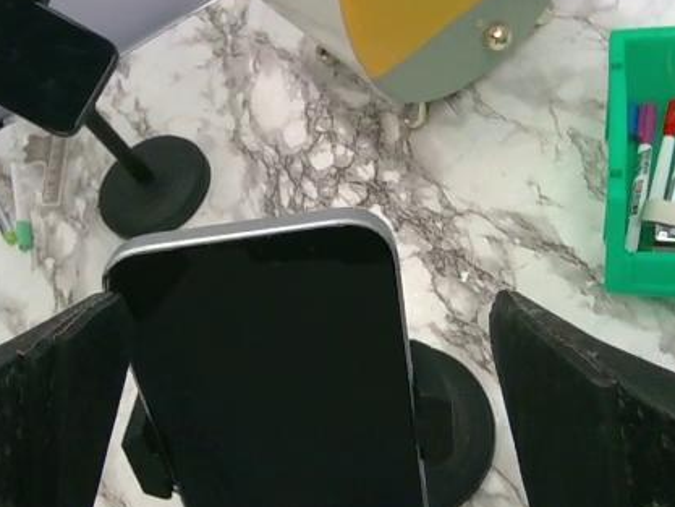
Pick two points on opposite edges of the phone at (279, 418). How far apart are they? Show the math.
Physical size ≈ 6.7 cm
Edges: (158, 434), (413, 402)
Size in the image = √((413 − 158)² + (434 − 402)²) = 257 px
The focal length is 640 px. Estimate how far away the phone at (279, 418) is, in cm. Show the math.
Depth = focal length × physical size ÷ size in the image = 640 × 6.7 ÷ 257 = 16.7 cm
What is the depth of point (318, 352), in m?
0.15
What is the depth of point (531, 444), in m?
0.12
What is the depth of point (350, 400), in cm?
16.2
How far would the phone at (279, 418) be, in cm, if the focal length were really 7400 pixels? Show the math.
Depth = focal length × physical size ÷ size in the image = 7400 × 6.7 ÷ 257 = 192.9 cm
